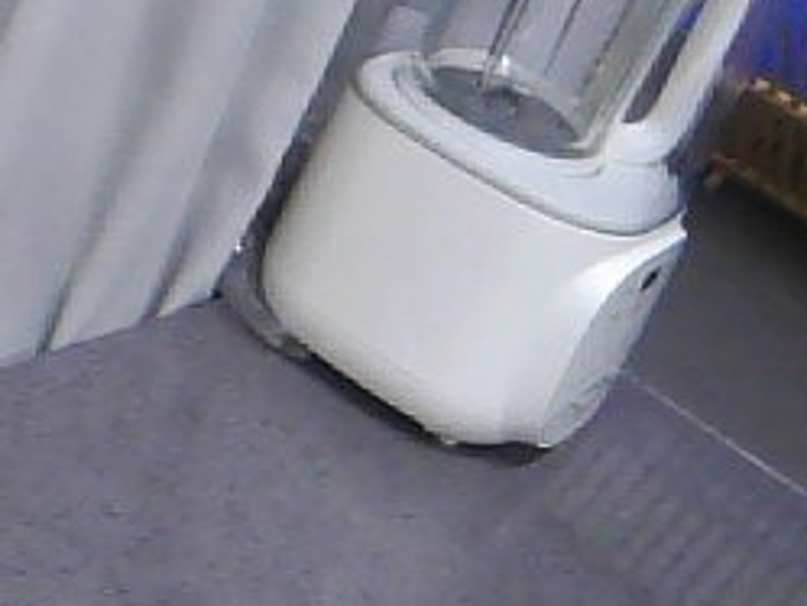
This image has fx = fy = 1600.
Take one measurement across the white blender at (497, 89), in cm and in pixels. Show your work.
Real size ≈ 20.8 cm
Endpoints: (381, 31), (688, 185)
Size in pixels = √((688 - 381)² + (185 - 31)²) = 343 px
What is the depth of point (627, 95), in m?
0.928
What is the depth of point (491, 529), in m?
0.873
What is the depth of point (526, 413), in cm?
89.9
